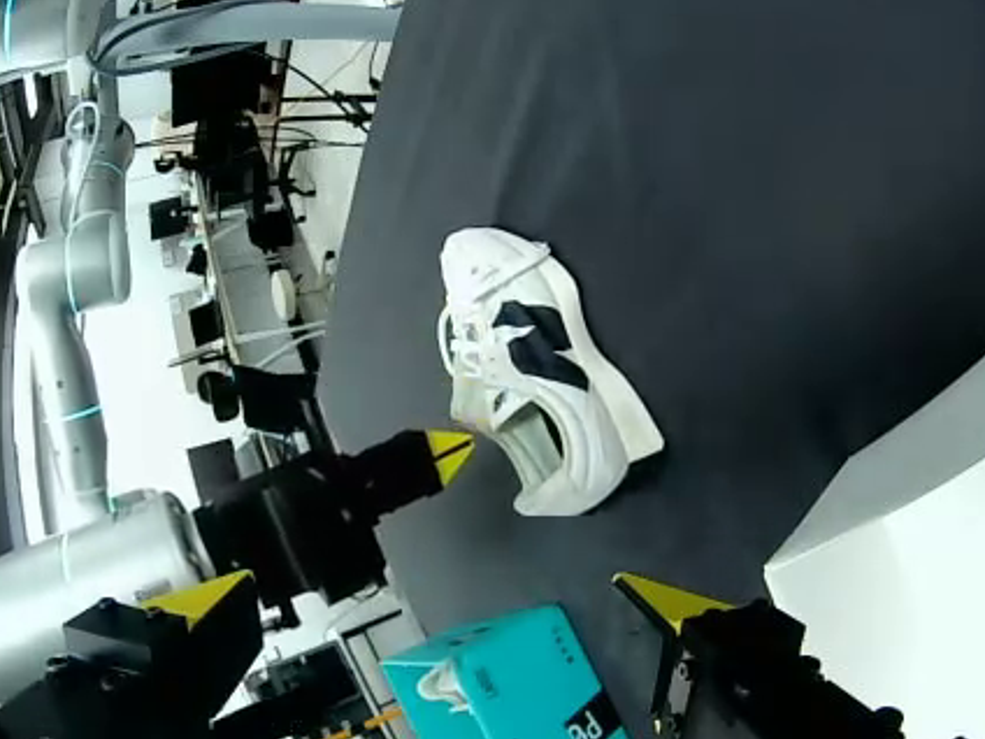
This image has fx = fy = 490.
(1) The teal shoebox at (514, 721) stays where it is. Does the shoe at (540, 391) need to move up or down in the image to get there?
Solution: Down.
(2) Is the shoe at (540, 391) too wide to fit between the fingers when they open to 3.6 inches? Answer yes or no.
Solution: Yes.
